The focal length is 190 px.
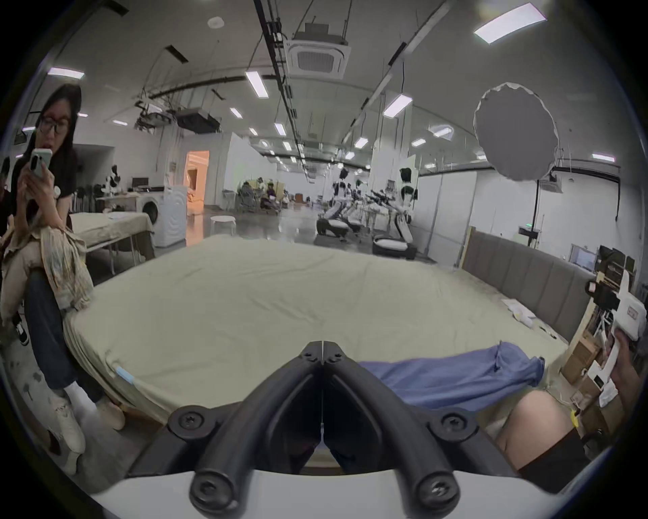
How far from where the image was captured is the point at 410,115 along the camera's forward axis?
17.083 feet

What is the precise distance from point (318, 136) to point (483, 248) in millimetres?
9114

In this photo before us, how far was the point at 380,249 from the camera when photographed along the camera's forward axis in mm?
2902

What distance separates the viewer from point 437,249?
10.792 ft

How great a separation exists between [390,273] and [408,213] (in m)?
2.27

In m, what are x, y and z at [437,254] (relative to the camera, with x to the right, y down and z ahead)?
(2.179, -0.110, 3.293)

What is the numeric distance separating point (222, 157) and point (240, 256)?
729.8 centimetres

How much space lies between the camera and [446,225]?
3047mm

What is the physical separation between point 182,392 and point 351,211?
562.5 cm

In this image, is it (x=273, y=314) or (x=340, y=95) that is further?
(x=340, y=95)

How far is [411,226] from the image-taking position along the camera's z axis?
4.42m

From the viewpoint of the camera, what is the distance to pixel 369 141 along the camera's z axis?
690.7 cm

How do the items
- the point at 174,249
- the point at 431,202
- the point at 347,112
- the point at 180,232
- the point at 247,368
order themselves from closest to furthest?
the point at 247,368, the point at 174,249, the point at 180,232, the point at 431,202, the point at 347,112

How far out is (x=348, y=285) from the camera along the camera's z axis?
0.73 metres

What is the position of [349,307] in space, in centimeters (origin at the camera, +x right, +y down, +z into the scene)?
(7.7, 14.6, 57.0)

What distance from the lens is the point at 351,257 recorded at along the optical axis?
1.16 m

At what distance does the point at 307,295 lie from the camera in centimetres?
60.8

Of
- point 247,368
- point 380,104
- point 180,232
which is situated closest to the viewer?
point 247,368

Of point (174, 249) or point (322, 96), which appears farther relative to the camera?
point (322, 96)

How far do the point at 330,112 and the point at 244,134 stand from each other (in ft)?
13.34

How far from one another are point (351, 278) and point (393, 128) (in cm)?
702.5

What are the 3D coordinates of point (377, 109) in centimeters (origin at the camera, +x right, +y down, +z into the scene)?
(203.6, -578.2, 567.4)

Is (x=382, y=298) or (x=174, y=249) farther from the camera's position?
(x=174, y=249)
